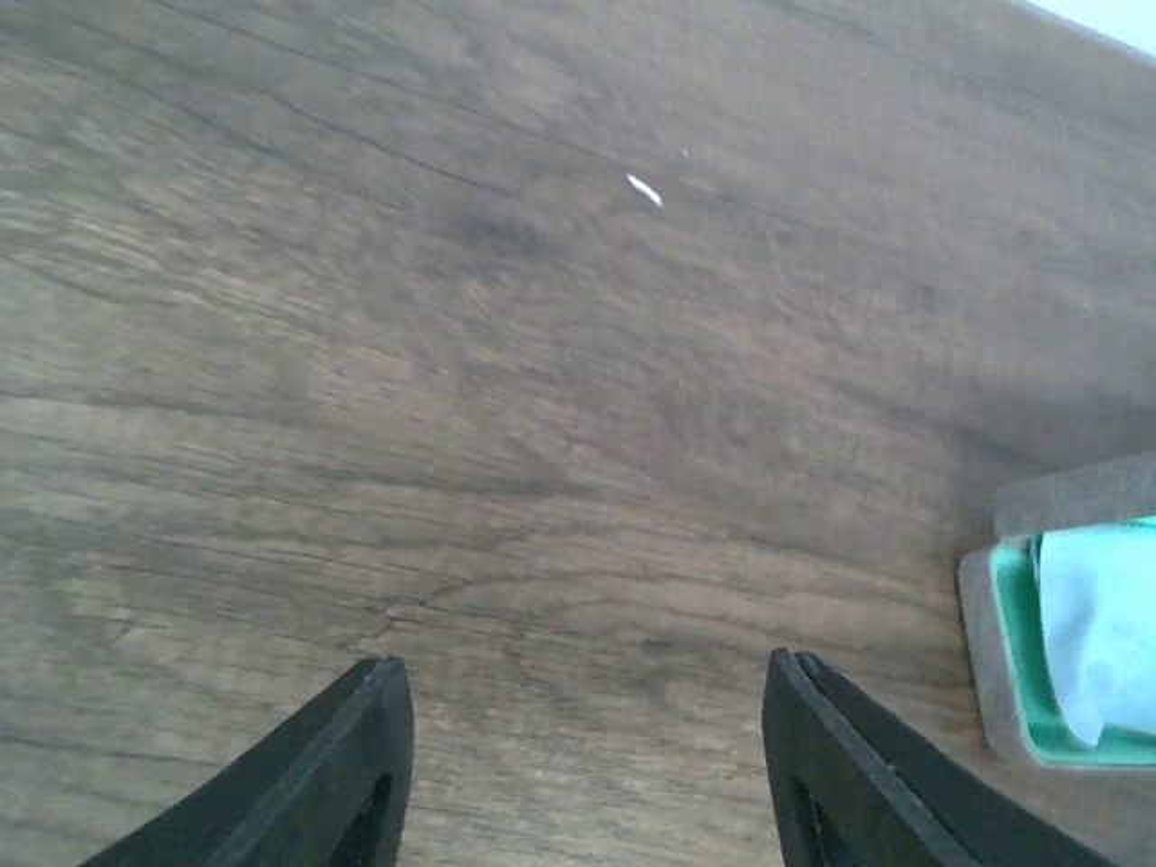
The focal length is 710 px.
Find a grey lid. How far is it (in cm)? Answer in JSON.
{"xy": [1109, 492], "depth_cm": 18.5}
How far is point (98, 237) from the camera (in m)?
0.206
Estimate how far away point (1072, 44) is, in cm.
39.6
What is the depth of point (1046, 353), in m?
0.292
